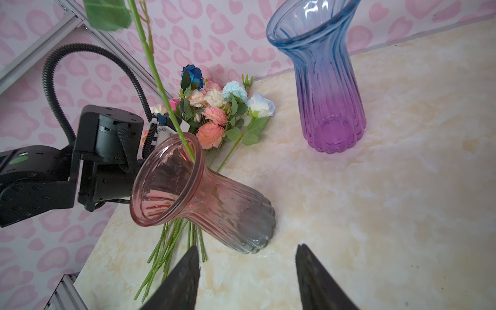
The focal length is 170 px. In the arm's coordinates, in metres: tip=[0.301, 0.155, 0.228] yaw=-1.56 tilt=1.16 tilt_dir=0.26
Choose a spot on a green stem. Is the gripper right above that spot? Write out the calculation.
Green stem: pixel (135, 15)
Spot straight below the gripper: (320, 275)
Error right in the image ≈ -0.044 m
Error up in the image ≈ 0.146 m
Image right, in the arm's axes = (cos(yaw), sin(yaw)) = (cos(-1.56), sin(-1.56)) = (0.011, -1.000)
Image up, in the arm's axes = (-sin(yaw), cos(yaw)) = (1.000, 0.011)
Move = error right × image right + error up × image up = -0.044 × (0.011, -1.000) + 0.146 × (1.000, 0.011) = (0.146, 0.046) m
Goal = tip + move = (0.301, 0.155) + (0.146, 0.046) = (0.447, 0.201) m
Length of the move = √(0.146² + 0.046²) = 0.153 m
Lined up (within 0.02 m)? 0.153 ≥ 0.02, so no
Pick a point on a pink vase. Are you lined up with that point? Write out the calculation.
Pink vase: pixel (236, 226)
Spot straight below the gripper: (320, 275)
Error right in the image ≈ -0.082 m
Error up in the image ≈ 0.052 m
Image right, in the arm's axes = (cos(yaw), sin(yaw)) = (cos(-1.56), sin(-1.56)) = (0.011, -1.000)
Image up, in the arm's axes = (-sin(yaw), cos(yaw)) = (1.000, 0.011)
Move = error right × image right + error up × image up = -0.082 × (0.011, -1.000) + 0.052 × (1.000, 0.011) = (0.051, 0.083) m
Goal = tip + move = (0.301, 0.155) + (0.051, 0.083) = (0.352, 0.238) m
Length of the move = √(0.051² + 0.083²) = 0.097 m
Lined up (within 0.02 m)? 0.097 ≥ 0.02, so no
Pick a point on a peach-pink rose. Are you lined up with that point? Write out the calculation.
Peach-pink rose: pixel (210, 133)
Spot straight below the gripper: (320, 275)
Error right in the image ≈ -0.187 m
Error up in the image ≈ 0.289 m
Image right, in the arm's axes = (cos(yaw), sin(yaw)) = (cos(-1.56), sin(-1.56)) = (0.011, -1.000)
Image up, in the arm's axes = (-sin(yaw), cos(yaw)) = (1.000, 0.011)
Move = error right × image right + error up × image up = -0.187 × (0.011, -1.000) + 0.289 × (1.000, 0.011) = (0.287, 0.190) m
Goal = tip + move = (0.301, 0.155) + (0.287, 0.190) = (0.588, 0.345) m
Length of the move = √(0.287² + 0.190²) = 0.344 m
Lined up (within 0.02 m)? 0.344 ≥ 0.02, so no
